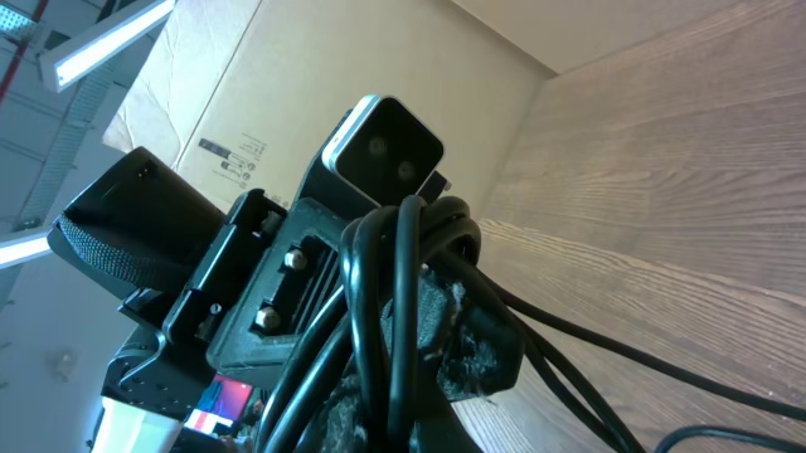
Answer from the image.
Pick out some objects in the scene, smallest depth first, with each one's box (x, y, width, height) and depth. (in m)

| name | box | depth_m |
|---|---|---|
| cardboard box | [121, 0, 429, 209] | 0.895 |
| fluorescent ceiling light | [39, 0, 136, 92] | 1.946 |

